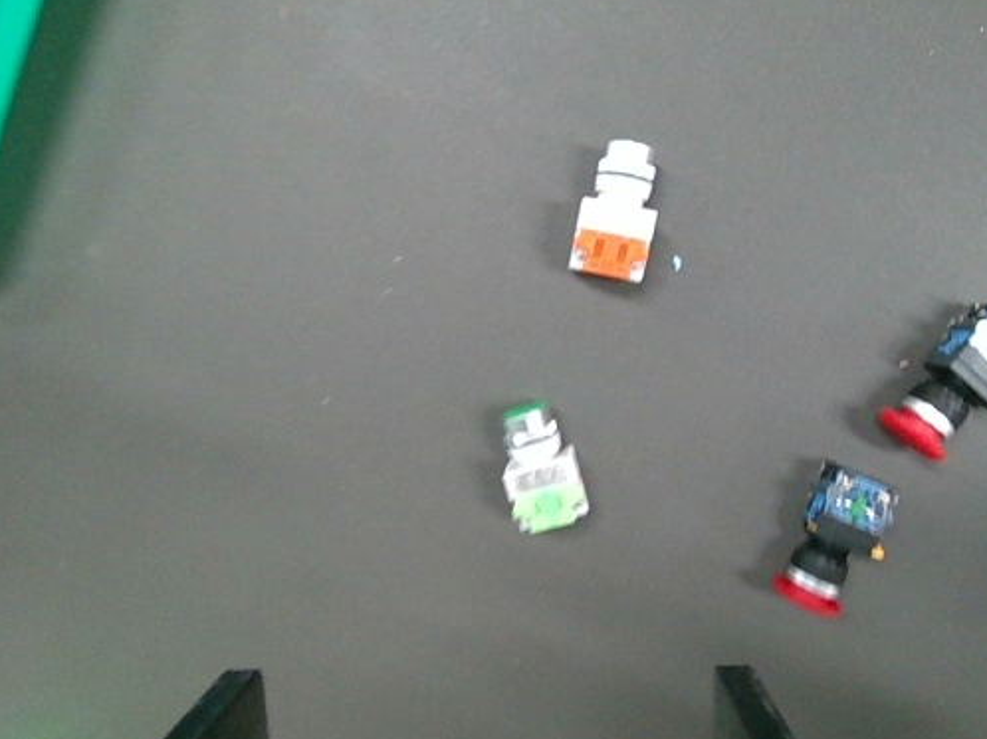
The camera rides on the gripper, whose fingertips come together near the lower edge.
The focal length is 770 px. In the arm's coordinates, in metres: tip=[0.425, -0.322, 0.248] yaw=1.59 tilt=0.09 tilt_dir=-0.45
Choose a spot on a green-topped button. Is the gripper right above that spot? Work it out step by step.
Green-topped button: pixel (540, 478)
Spot straight below the gripper: (540, 472)
Offset right in the image ≈ 0.000 m
Offset up in the image ≈ -0.003 m
Image right, in the arm's axes = (cos(yaw), sin(yaw)) = (cos(1.59), sin(1.59)) = (-0.019, 1.000)
Image up, in the arm's axes = (-sin(yaw), cos(yaw)) = (-1.000, -0.019)
Move = offset right × image right + offset up × image up = 0.000 × (-0.019, 1.000) + (-0.003) × (-1.000, -0.019) = (0.003, 0.000) m
Goal = tip + move = (0.425, -0.322) + (0.003, 0.000) = (0.428, -0.322) m
Length of the move = √(0.003² + 0.000²) = 0.003 m
Lined up (within 0.02 m)? 0.003 < 0.02, so yes
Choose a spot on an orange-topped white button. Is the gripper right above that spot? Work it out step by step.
Orange-topped white button: pixel (615, 222)
Spot straight below the gripper: (540, 472)
Offset right in the image ≈ 0.039 m
Offset up in the image ≈ 0.122 m
Image right, in the arm's axes = (cos(yaw), sin(yaw)) = (cos(1.59), sin(1.59)) = (-0.019, 1.000)
Image up, in the arm's axes = (-sin(yaw), cos(yaw)) = (-1.000, -0.019)
Move = offset right × image right + offset up × image up = 0.039 × (-0.019, 1.000) + 0.122 × (-1.000, -0.019) = (-0.123, 0.037) m
Goal = tip + move = (0.425, -0.322) + (-0.123, 0.037) = (0.302, -0.285) m
Length of the move = √((-0.123)² + 0.037²) = 0.128 m
Lined up (within 0.02 m)? 0.128 ≥ 0.02, so no
